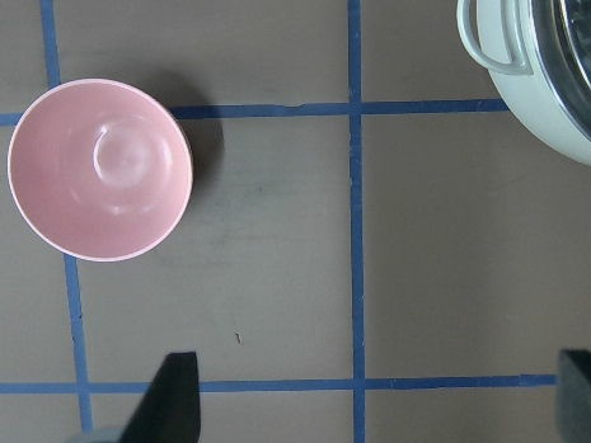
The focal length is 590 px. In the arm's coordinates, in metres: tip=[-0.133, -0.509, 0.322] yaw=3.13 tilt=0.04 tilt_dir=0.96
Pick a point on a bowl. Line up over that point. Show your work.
Bowl: pixel (101, 161)
Where the gripper would land: (353, 170)
Gap right in the picture ≈ -0.202 m
Gap up in the picture ≈ 0.009 m
Picture right, in the arm's axes = (cos(yaw), sin(yaw)) = (cos(3.13), sin(3.13)) = (-1.000, 0.012)
Picture up, in the arm's axes = (-sin(yaw), cos(yaw)) = (-0.012, -1.000)
Move = gap right · picture right + gap up · picture up = -0.202 · (-1.000, 0.012) + 0.009 · (-0.012, -1.000) = (0.202, -0.011) m
New position = tip + move = (-0.133, -0.509) + (0.202, -0.011) = (0.069, -0.520) m
Distance to move = √(0.202² + (-0.011)²) = 0.202 m
Lined up before the move (within 0.02 m)? 0.202 ≥ 0.02, so no
